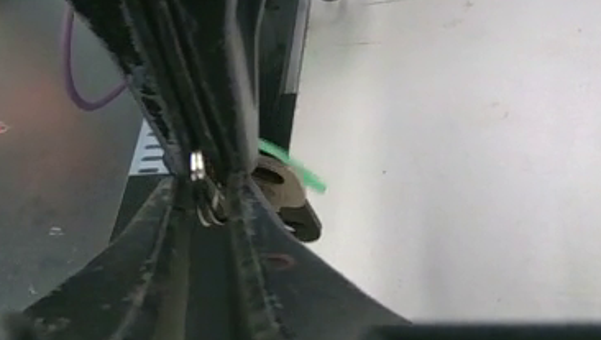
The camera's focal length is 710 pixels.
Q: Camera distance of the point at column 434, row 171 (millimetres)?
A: about 470 mm
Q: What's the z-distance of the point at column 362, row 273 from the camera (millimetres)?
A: about 447 mm
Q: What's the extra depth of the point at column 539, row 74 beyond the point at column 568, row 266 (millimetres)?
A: about 69 mm
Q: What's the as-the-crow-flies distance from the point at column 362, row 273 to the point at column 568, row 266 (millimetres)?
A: about 115 mm
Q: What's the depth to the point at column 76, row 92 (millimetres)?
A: about 603 mm
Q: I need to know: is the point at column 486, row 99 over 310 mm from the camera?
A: yes
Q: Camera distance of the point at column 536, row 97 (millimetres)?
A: about 479 mm
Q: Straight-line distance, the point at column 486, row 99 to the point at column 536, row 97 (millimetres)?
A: about 30 mm
